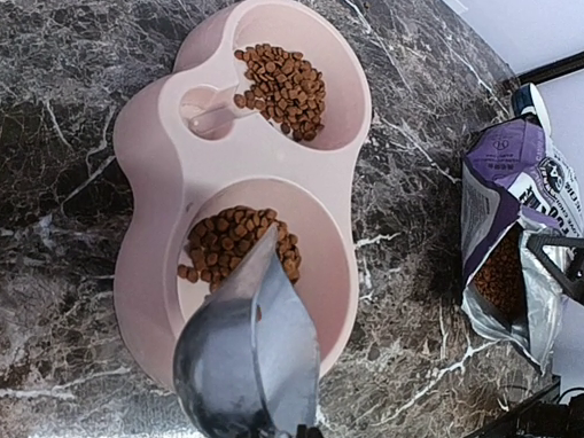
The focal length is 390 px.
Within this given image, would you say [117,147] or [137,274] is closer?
[137,274]

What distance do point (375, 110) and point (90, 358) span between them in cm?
34.5

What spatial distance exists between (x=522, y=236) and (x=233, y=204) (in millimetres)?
302

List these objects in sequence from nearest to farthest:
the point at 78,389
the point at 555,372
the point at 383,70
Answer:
the point at 78,389
the point at 383,70
the point at 555,372

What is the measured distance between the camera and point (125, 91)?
0.776 feet

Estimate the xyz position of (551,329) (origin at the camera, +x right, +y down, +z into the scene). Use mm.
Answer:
(278, 114, 347)

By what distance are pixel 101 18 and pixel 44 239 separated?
0.522 ft

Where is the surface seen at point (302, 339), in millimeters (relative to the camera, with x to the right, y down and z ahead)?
(4, 40, 127)

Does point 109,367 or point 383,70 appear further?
point 383,70

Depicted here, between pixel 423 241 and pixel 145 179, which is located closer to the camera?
pixel 145 179

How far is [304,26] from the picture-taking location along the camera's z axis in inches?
11.64

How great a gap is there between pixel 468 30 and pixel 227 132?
2.176 feet

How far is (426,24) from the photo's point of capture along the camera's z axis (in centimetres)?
53.3

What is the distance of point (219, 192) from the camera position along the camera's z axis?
0.687 ft

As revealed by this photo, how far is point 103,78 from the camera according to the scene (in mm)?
228

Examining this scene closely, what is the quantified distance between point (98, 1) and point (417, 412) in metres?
0.465

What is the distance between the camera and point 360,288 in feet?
1.100

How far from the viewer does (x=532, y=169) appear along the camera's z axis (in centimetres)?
38.9

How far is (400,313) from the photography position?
365 mm

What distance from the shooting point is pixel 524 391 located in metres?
0.551

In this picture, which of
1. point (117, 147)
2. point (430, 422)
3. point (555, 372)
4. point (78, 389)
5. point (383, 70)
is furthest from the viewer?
point (555, 372)

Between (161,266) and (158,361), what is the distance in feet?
0.183

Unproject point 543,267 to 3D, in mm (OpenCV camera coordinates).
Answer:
(277, 50, 371)
